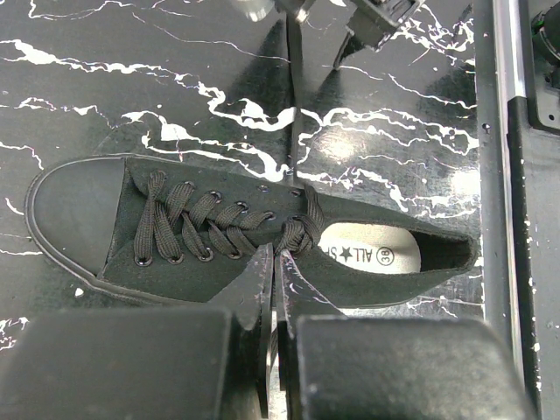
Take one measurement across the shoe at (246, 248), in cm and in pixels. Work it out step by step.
True size ≈ 23.3 cm
Edges: (25, 206), (438, 285)
Size in the image = √((438 - 25)² + (285 - 206)²) = 420 px
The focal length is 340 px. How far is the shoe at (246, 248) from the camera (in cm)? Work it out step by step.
Distance = focal length × true size / size in the image = 340 × 23.3 / 420 = 18.9 cm
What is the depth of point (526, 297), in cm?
27.5
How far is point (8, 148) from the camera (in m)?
0.219
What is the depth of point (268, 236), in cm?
17.4
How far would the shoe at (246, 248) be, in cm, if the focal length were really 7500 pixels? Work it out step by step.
Distance = focal length × true size / size in the image = 7500 × 23.3 / 420 = 416.1 cm
